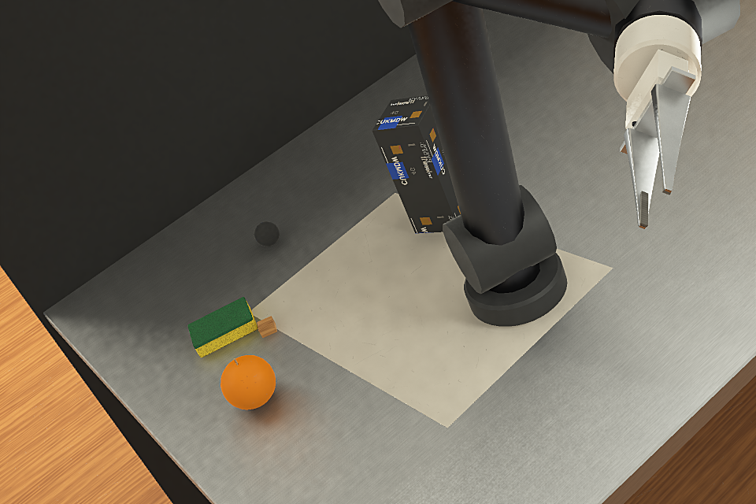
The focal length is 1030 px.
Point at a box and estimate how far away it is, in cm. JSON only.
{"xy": [416, 163], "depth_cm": 141.6}
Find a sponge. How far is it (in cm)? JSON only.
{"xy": [222, 327], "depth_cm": 145.1}
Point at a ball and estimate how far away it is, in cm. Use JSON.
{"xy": [266, 234], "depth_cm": 159.7}
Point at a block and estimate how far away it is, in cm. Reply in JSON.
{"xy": [267, 327], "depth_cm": 143.1}
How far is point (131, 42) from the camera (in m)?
1.659
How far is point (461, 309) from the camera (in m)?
1.334
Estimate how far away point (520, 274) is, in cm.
125.6
